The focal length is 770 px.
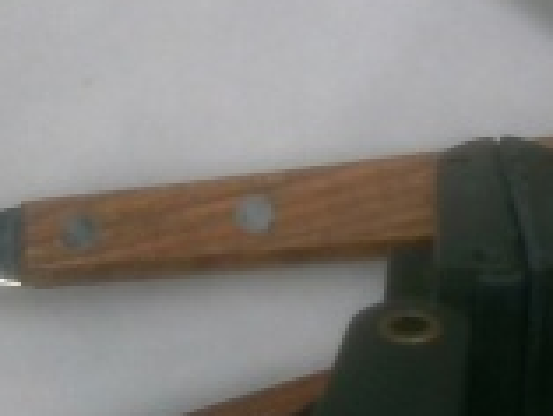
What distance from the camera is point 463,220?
0.082 m

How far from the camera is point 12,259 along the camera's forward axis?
0.129 metres

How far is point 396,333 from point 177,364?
6.7cm

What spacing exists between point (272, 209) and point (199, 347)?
0.092ft

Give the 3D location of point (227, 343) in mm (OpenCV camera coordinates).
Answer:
(-7, 22, 130)

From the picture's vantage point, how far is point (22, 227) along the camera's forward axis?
0.127m

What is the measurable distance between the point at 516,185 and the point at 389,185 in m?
0.031

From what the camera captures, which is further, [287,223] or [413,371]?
[287,223]

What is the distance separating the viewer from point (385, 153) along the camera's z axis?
0.129m

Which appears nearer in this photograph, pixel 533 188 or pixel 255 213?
pixel 533 188

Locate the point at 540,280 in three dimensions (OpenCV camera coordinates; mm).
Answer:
(25, 7, 71)

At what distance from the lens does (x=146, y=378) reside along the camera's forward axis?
13.2 cm

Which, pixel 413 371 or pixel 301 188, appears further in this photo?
pixel 301 188

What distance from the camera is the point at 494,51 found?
0.127m

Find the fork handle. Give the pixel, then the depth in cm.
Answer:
[213,230], 12.0 cm

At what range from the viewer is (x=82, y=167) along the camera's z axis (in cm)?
14.4

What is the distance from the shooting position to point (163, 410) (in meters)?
0.130
